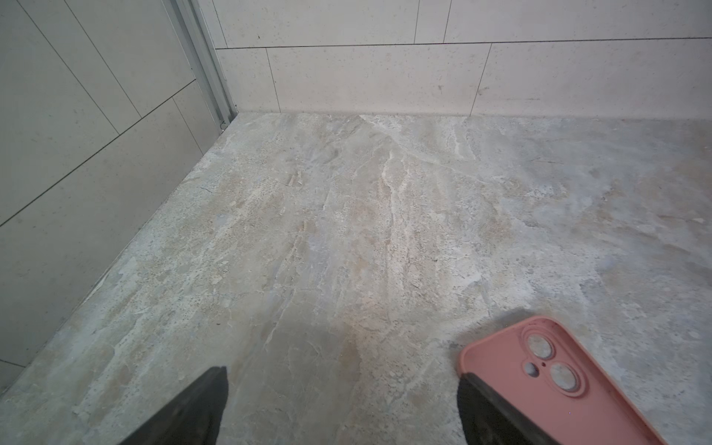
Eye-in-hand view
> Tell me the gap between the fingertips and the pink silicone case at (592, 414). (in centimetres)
About 15.3cm.
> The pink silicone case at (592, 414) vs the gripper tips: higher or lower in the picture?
Lower.
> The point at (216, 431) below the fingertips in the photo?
Yes.
